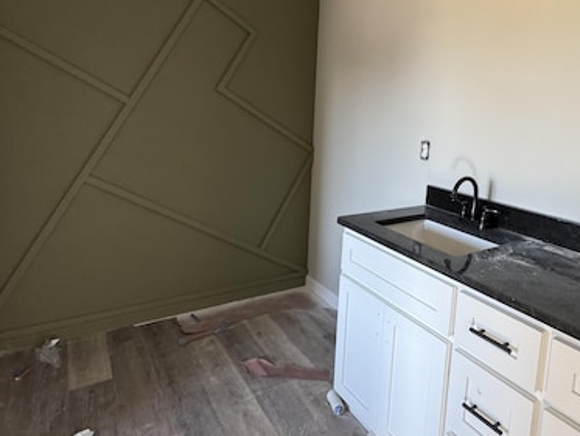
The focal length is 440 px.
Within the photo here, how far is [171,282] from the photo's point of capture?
2.95 m

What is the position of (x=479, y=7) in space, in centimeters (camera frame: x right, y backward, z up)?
(85, -176, 95)

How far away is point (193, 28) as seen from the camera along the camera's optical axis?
2.55 meters

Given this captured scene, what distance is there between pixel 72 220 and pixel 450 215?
6.62 ft

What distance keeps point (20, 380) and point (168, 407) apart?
2.56ft

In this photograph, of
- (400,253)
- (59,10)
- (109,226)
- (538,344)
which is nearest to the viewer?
(538,344)

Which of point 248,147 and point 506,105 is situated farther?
point 248,147

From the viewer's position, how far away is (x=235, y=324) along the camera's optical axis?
9.61 feet

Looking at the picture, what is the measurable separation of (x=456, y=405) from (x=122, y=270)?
80.5 inches

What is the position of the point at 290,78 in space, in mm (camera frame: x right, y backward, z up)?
(11, -2926, 963)

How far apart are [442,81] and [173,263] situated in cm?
195

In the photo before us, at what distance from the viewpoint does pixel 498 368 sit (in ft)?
4.22

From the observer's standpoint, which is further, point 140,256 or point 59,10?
point 140,256

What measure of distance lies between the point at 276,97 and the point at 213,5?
682mm

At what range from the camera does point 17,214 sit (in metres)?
2.49

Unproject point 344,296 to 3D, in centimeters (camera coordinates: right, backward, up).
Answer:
(26, -205, -34)

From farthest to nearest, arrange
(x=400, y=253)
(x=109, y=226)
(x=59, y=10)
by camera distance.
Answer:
1. (x=109, y=226)
2. (x=59, y=10)
3. (x=400, y=253)

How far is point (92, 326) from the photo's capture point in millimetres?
2822

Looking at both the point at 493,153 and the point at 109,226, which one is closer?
the point at 493,153

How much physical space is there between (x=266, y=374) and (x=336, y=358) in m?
0.44

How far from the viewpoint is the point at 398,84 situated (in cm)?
229

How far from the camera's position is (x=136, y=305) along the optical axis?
2897 mm

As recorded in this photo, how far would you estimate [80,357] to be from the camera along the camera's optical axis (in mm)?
2643
